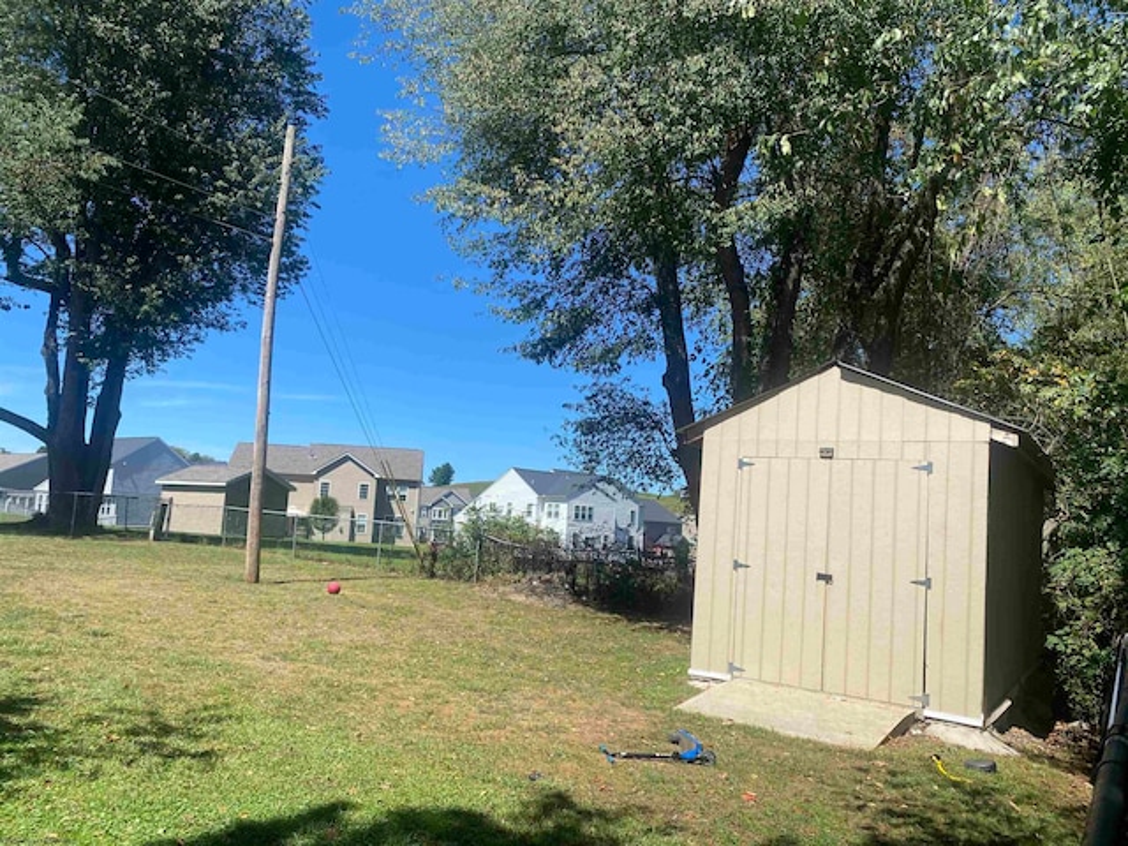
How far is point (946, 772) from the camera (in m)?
5.625
